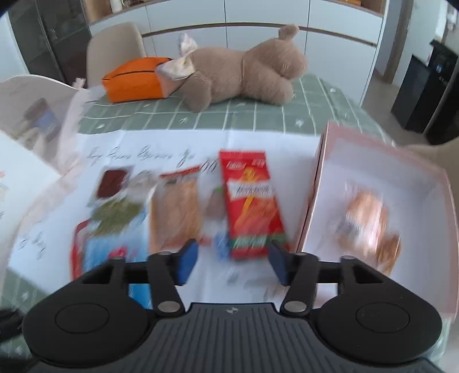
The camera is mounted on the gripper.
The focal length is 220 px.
### Imagine a barrier running down the right edge of the frame. Which would be nearer to it sideways, the small red packet near <254, 217> or the orange pouch near <134, 81>?
the small red packet

### If the small red packet near <254, 217> were pulled directly toward the orange pouch near <134, 81>, would it move to the left or right in the image?
left

### If a loop walks image rows from top to bottom, which of the orange pouch near <134, 81> or the small red packet near <254, 217> does it hit first?
the orange pouch

